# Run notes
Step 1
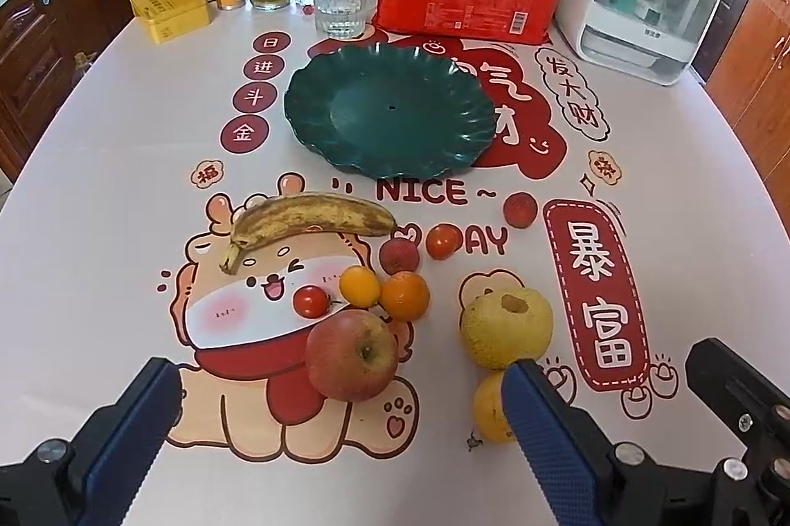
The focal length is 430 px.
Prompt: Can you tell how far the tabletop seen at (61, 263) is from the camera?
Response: Around 14.7 inches.

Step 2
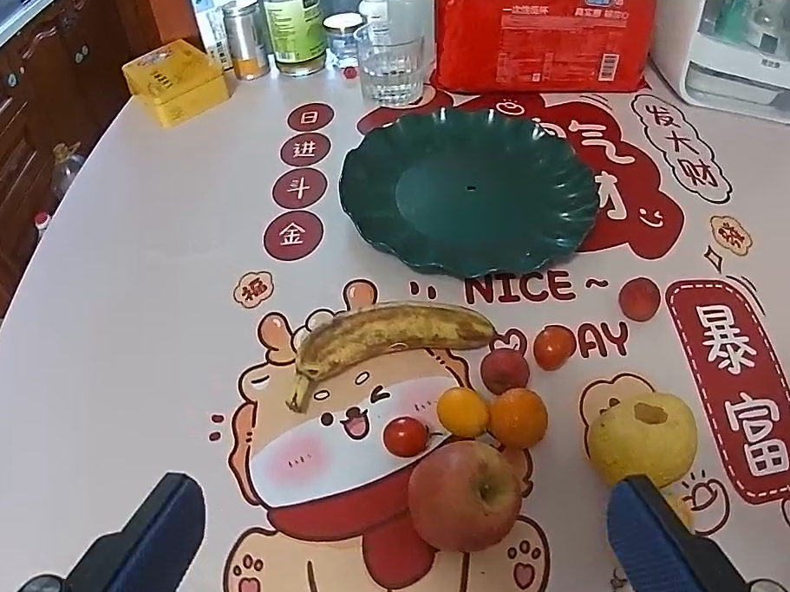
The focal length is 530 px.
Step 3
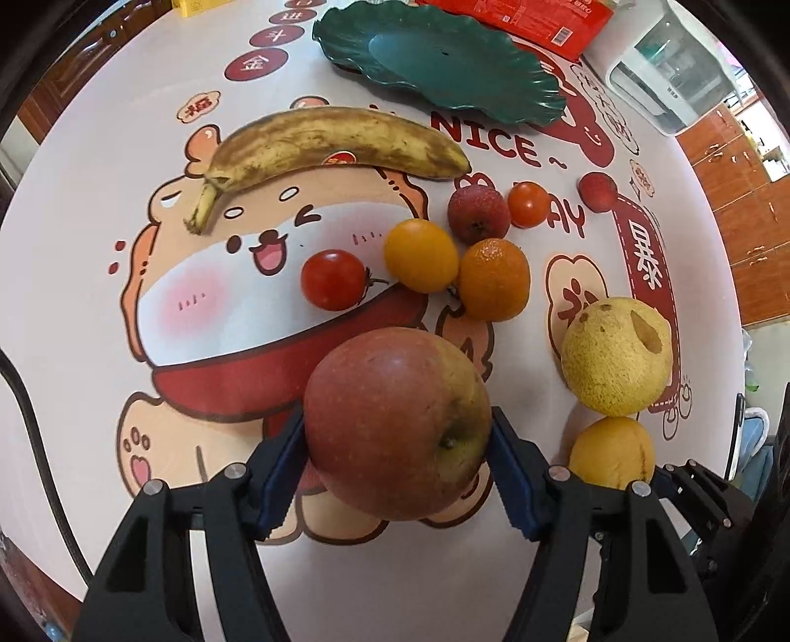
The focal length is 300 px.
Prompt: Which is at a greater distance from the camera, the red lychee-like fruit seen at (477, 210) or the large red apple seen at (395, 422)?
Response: Farther: the red lychee-like fruit

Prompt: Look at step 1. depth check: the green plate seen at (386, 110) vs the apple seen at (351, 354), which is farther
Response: I'd go with the green plate.

